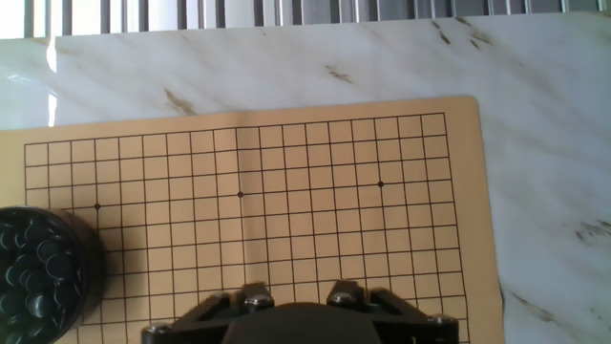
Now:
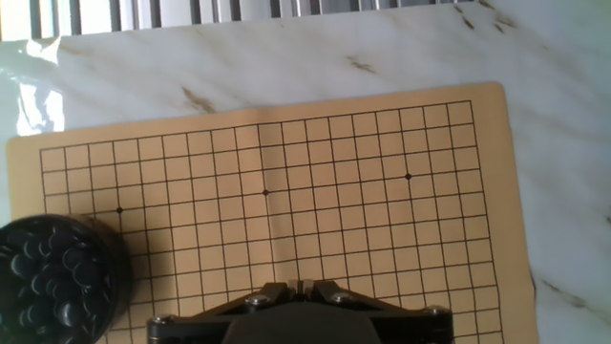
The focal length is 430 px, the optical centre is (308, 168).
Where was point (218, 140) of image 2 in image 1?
[196, 142]
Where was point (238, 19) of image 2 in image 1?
[222, 26]
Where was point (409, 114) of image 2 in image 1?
[383, 123]
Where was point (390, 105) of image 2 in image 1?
[366, 114]
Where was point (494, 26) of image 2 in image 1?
[469, 42]
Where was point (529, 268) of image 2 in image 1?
[497, 279]
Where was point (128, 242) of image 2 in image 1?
[104, 238]
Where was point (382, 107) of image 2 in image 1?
[358, 116]
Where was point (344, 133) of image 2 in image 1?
[319, 139]
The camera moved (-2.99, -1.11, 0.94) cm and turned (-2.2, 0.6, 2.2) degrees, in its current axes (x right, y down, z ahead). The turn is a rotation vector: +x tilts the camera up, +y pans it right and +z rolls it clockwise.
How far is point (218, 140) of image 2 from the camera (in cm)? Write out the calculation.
In image 1: (196, 142)
Lens distortion: small
With the camera's turn undone = (196, 142) rotated by (2.2, -0.6, -2.2) degrees = (190, 130)
Shift in x = 190 − 218 = -28 px
Pixels from centre = 190 − 308 = -118 px
Depth = (focal length × move right − pixels from centre × move ahead) ÷ shift = (430 × (-2.99) − (-118) × 0.94) ÷ (-28) = (-1285.7 − (-110.92)) ÷ (-28) = -1174.78 ÷ (-28) = 42.0 cm
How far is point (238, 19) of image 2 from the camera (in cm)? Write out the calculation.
In image 1: (222, 26)
Lens distortion: small
With the camera's turn undone = (222, 26) rotated by (2.2, -0.6, -2.2) degrees = (210, 11)
Shift in x = 210 − 238 = -28 px
Pixels from centre = 210 − 308 = -98 px
Depth = (focal length × move right − pixels from centre × move ahead) ÷ shift = (430 × (-2.99) − (-98) × 0.94) ÷ (-28) = (-1285.7 − (-92.12)) ÷ (-28) = -1193.58 ÷ (-28) = 42.6 cm
